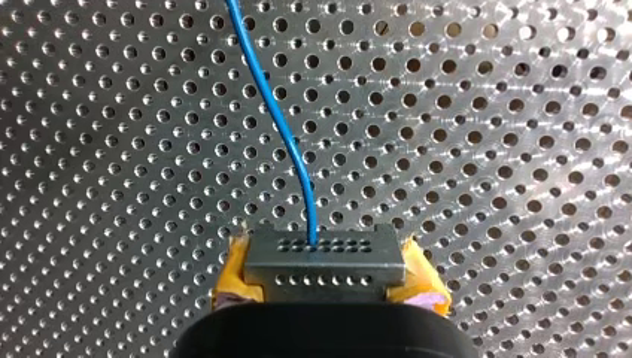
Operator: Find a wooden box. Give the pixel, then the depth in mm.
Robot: I'd need a view that shows the wooden box, and this one doesn't.
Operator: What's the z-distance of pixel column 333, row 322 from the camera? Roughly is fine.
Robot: 79mm
